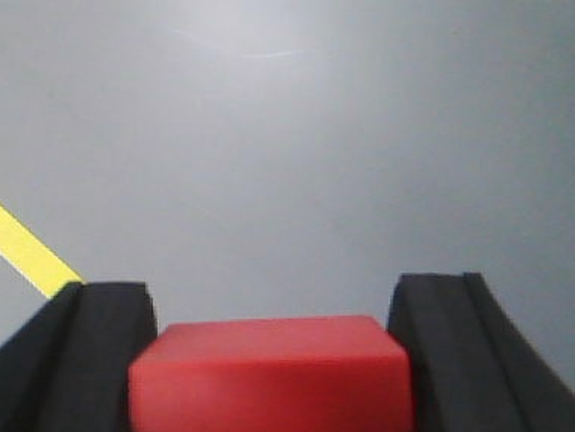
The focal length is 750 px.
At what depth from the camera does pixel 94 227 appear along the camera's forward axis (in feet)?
4.016

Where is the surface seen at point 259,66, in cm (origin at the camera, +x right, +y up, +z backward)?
(-5.3, 27.5, -137.1)

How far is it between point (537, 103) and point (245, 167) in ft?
1.789

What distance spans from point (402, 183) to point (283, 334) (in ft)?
3.902

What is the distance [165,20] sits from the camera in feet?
4.607

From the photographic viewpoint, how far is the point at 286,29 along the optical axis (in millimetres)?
1409

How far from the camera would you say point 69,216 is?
4.034 ft

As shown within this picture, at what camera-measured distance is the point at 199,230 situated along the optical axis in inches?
48.43

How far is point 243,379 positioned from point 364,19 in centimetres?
139.8

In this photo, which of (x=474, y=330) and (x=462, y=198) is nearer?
(x=474, y=330)

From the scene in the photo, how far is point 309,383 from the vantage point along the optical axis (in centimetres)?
9.9

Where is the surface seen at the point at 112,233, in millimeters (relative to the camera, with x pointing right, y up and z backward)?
(-283, -28, -1220)

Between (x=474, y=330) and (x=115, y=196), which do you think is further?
(x=115, y=196)

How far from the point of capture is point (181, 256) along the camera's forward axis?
3.970ft

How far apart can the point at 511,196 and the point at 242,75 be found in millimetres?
516

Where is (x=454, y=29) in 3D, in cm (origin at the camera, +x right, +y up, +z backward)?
(32.1, 35.6, -142.8)

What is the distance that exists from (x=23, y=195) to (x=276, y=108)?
0.453m

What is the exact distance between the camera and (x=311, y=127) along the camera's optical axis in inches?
52.02

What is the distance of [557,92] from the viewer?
137.7 centimetres

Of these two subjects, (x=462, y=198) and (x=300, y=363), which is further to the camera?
(x=462, y=198)

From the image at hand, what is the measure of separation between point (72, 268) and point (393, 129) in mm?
591
